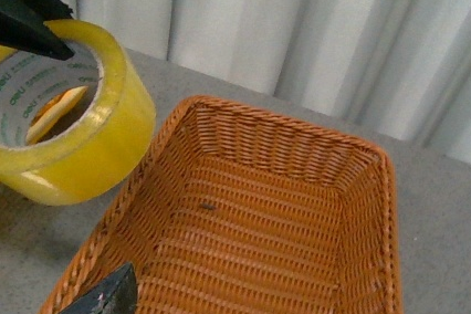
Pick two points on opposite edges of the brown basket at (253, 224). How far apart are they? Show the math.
True size ≈ 25.7 cm
Edge pixels: (68, 267), (398, 264)
Size in pixels = √((398 - 68)² + (267 - 264)²) = 330 px
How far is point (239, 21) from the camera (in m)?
0.605
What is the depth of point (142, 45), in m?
0.660
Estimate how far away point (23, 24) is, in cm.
24.4
